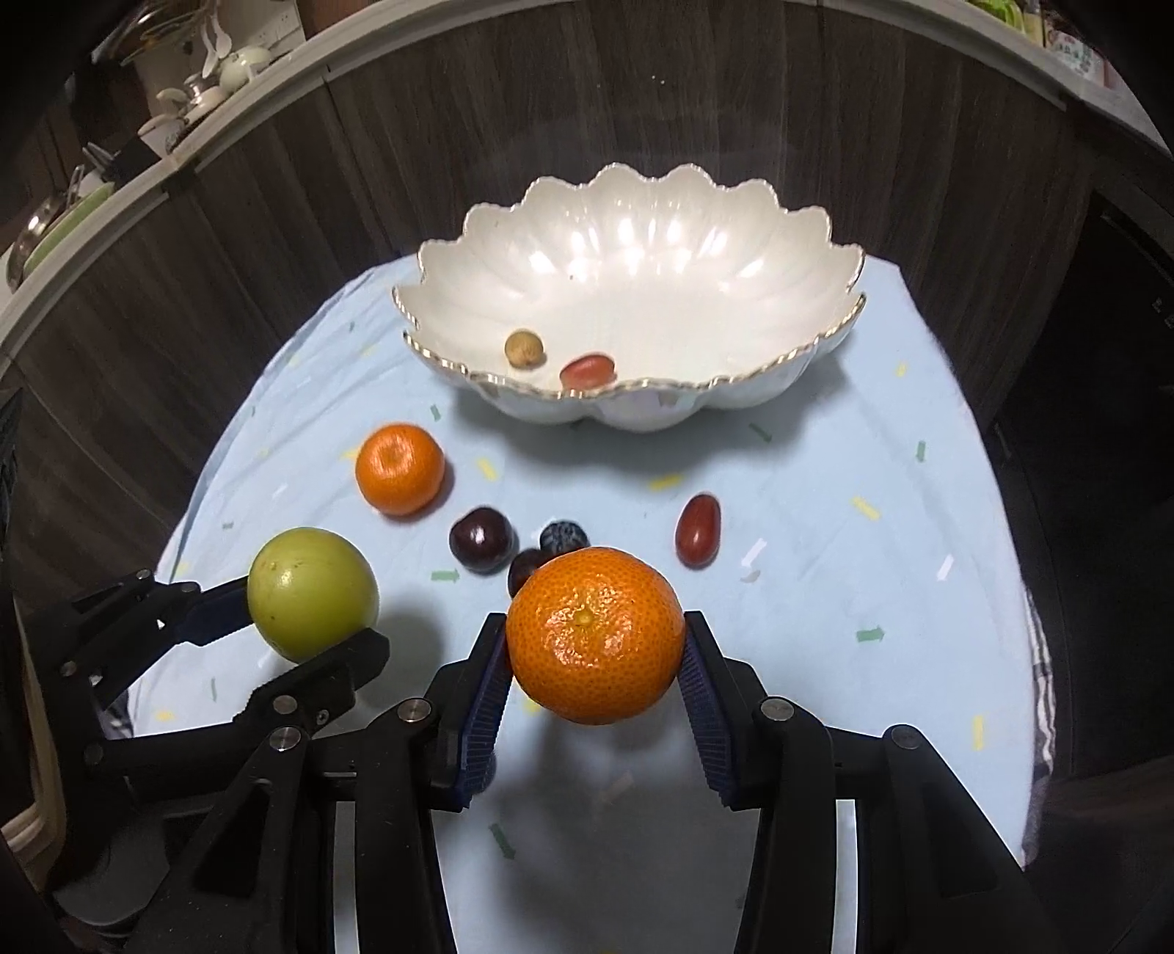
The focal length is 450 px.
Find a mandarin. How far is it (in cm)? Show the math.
Location: (596, 624)
Endpoints: (511, 662), (681, 609)
Size in pixels = sqrt((681 - 511)^2 + (662 - 609)^2) = 178 px
Actual size ≈ 4.2 cm
Distance from the camera = focal length * actual size / size in pixels = 450 * 4.2 / 178 = 10.6 cm
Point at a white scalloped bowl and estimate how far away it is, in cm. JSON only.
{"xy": [711, 293], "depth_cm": 29.1}
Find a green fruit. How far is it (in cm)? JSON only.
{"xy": [312, 588], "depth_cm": 11.6}
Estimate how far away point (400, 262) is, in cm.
41.0
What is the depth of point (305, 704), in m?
0.10
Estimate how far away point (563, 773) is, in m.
0.15
